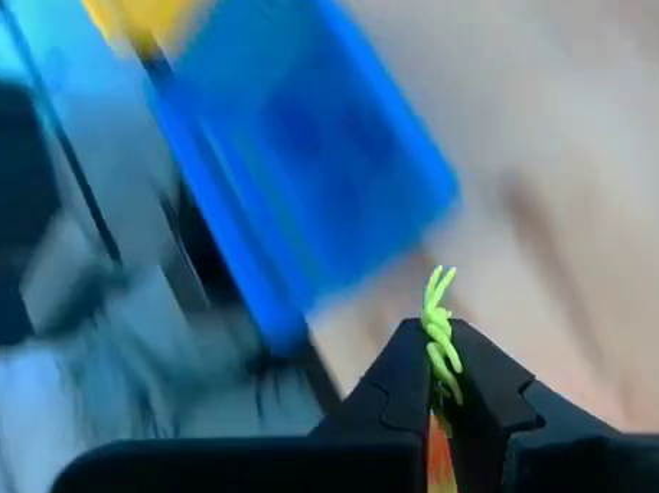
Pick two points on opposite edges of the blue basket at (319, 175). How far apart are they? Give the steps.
Real size ≈ 14.8 cm
Opposite edges: (206, 25), (370, 273)
Size in the image = sqrt((370 - 206)^2 + (273 - 25)^2) = 297 px
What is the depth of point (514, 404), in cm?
6.7
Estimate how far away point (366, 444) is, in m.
0.035
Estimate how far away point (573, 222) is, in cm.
19.8
